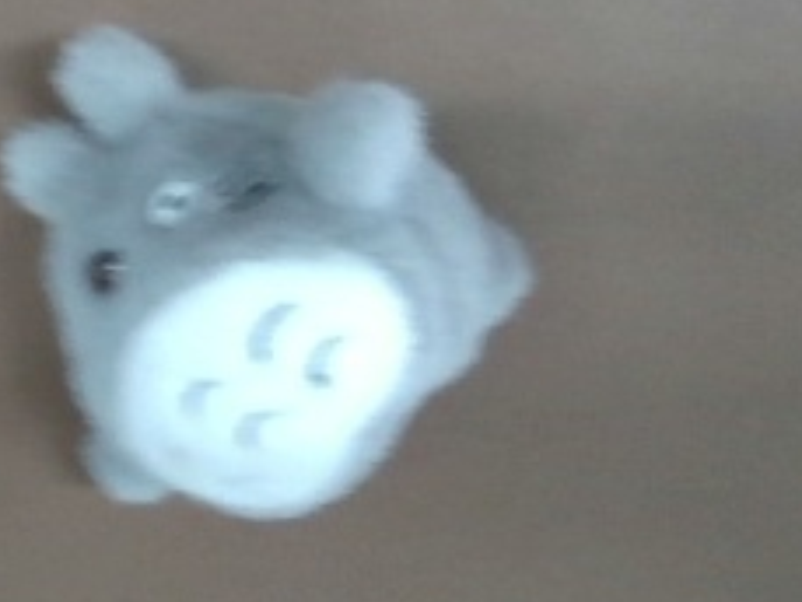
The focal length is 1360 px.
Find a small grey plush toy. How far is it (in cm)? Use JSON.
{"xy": [278, 274], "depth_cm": 24.3}
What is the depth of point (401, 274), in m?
0.24
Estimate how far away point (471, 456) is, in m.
0.34
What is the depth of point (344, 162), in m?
0.24
